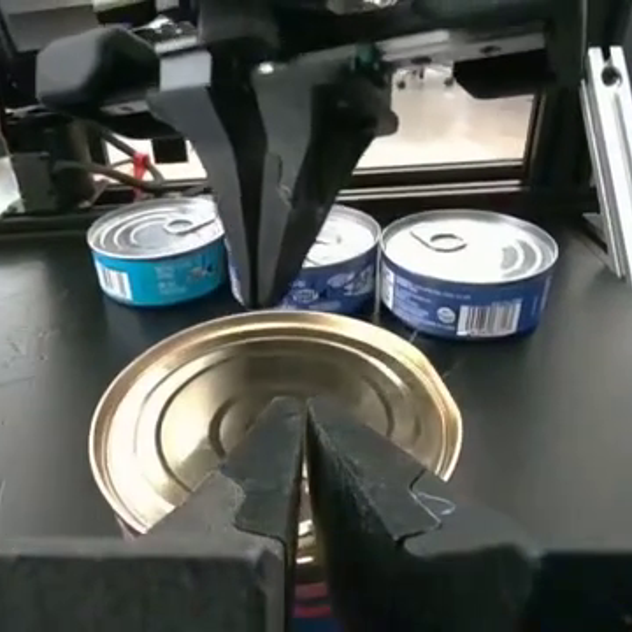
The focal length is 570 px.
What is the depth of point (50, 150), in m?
0.39
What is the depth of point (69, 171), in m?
0.41
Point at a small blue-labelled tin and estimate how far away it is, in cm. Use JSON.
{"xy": [334, 287], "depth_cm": 29.0}
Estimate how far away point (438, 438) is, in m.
0.12
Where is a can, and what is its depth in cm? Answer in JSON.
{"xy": [469, 260], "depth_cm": 27.6}
